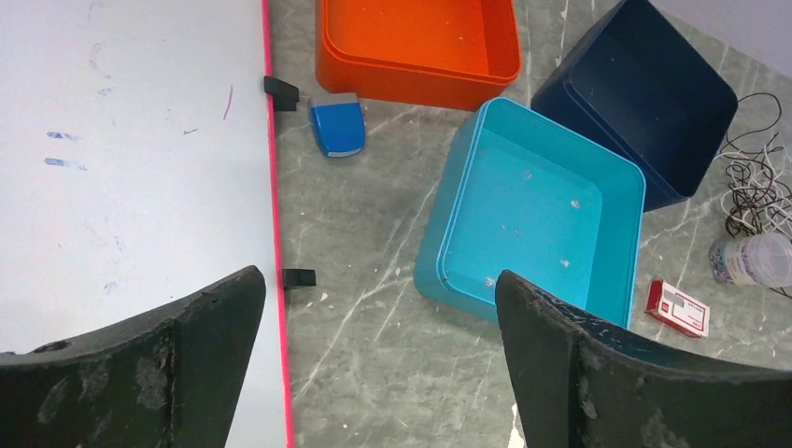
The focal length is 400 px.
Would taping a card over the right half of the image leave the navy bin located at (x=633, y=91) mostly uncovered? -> No.
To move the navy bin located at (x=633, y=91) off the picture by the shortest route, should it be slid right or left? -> Right.
